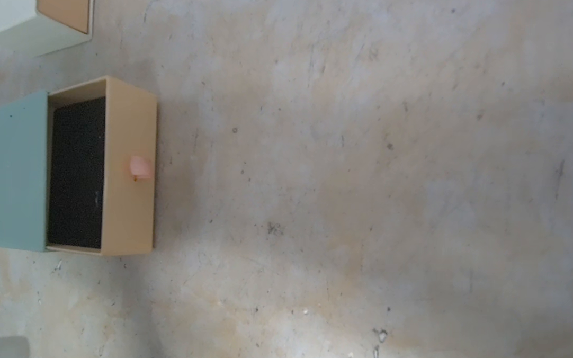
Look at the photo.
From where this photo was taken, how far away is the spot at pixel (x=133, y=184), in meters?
It's roughly 0.199 m from the lens.
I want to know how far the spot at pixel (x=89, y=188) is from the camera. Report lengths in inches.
Close to 8.3 in.
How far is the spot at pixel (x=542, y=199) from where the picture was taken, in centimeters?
It's roughly 11.1 cm from the lens.
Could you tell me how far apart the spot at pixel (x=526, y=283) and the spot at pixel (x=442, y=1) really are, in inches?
Best guess: 3.8 in.
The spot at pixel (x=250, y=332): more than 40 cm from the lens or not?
no
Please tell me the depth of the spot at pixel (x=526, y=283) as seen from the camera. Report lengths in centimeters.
Around 11.1 cm.
